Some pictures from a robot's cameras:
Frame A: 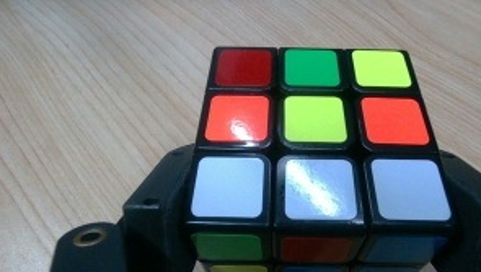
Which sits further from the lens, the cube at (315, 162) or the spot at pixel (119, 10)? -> The spot at pixel (119, 10)
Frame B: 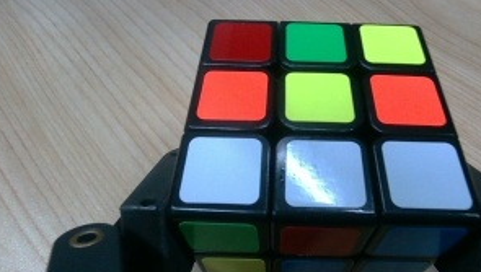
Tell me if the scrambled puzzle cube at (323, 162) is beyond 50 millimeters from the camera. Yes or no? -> Yes
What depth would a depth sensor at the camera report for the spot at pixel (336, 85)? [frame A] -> About 80 millimeters
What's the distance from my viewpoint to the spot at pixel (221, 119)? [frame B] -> About 71 millimeters
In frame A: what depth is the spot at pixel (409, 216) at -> About 62 millimeters
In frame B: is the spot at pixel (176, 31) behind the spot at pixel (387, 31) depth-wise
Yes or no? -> Yes
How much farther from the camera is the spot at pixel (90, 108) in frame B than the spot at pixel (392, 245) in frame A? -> 90 millimeters
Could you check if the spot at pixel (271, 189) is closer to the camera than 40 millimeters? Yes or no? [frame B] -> No
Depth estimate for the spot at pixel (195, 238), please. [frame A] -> About 69 millimeters
